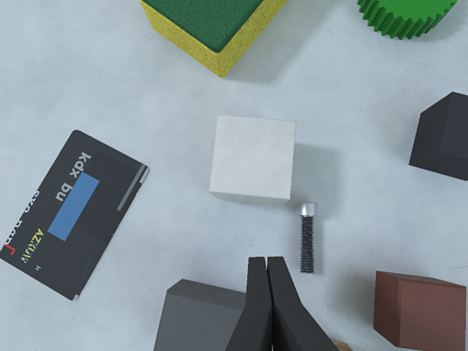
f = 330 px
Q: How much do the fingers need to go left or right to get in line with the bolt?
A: From here, 3 centimeters right.
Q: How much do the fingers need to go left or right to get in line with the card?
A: From here, 11 centimeters left.
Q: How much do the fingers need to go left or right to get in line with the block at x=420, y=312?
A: From here, 7 centimeters right.
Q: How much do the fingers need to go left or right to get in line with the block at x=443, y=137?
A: From here, 9 centimeters right.
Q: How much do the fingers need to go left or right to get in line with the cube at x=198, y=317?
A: From here, 3 centimeters left.
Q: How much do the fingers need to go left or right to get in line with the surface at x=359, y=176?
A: From here, 6 centimeters right.
